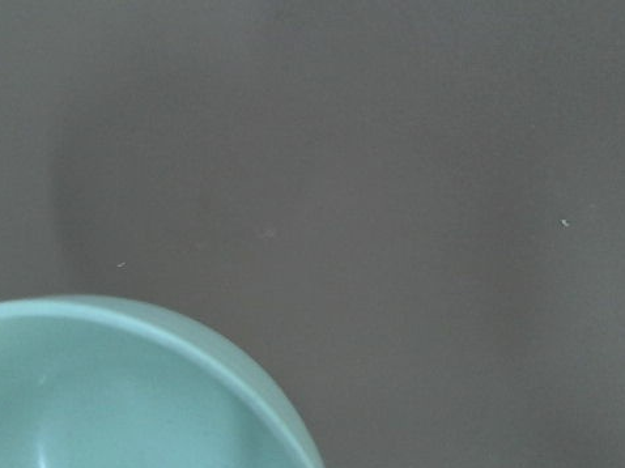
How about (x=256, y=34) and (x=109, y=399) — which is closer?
(x=109, y=399)

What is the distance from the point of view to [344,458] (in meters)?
0.28

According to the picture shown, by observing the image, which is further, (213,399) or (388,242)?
(388,242)

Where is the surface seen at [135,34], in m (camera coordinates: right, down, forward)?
(-0.082, -0.093, 0.277)

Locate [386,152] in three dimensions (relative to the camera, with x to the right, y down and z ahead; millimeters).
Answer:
(32, -35, 261)

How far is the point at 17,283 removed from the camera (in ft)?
1.01

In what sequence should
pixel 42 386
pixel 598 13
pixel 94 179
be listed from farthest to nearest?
1. pixel 94 179
2. pixel 598 13
3. pixel 42 386

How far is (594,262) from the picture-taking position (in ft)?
0.82

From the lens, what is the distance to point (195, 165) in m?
0.28

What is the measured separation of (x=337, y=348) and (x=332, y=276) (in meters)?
0.03

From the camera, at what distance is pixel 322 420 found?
0.927ft

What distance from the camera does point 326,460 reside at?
284 mm

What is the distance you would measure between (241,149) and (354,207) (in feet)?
0.19

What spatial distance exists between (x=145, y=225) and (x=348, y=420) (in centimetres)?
13.2

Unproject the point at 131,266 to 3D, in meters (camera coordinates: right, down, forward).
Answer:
(-0.089, 0.016, 0.294)

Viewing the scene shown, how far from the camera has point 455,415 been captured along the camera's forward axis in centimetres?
26.9

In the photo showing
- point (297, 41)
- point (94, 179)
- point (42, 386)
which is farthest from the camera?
point (94, 179)

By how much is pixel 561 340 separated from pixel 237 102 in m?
0.17

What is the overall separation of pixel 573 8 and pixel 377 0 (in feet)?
0.25

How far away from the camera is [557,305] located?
10.02 inches

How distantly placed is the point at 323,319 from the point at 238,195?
6.9cm

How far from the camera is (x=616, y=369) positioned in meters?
0.25
